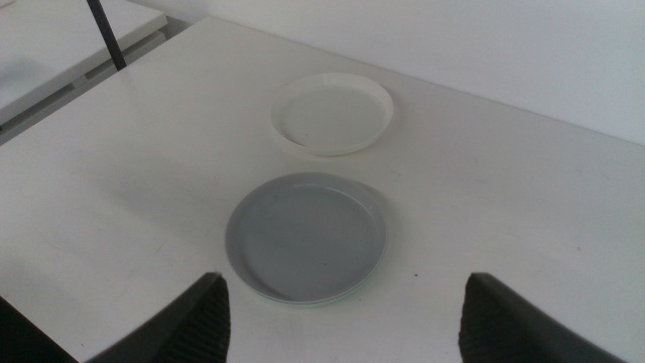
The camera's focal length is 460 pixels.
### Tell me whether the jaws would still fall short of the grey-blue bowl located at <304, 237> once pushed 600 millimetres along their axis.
no

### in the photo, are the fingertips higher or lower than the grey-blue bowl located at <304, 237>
lower

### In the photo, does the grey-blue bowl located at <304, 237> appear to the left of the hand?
yes

